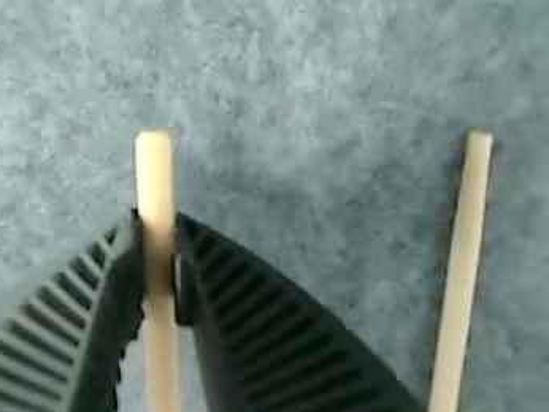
**Is it the wooden chopstick located at column 153, row 184 or point column 324, row 349 that's closer to the camera?
A) the wooden chopstick located at column 153, row 184
B) point column 324, row 349**
B)

**Please estimate how far the wooden chopstick located at column 153, row 184 lies from point column 248, row 18.
A) 7 centimetres
B) 4 centimetres
C) 11 centimetres**
B)

**how far apart point column 145, row 65 and point column 48, row 208
A) 4 centimetres
B) 7 centimetres
C) 14 centimetres
D) 27 centimetres**
A)

**How far would I have to move to get from point column 408, row 49 to point column 214, row 183 in a straight line?
A) 2 centimetres
B) 5 centimetres**
B)

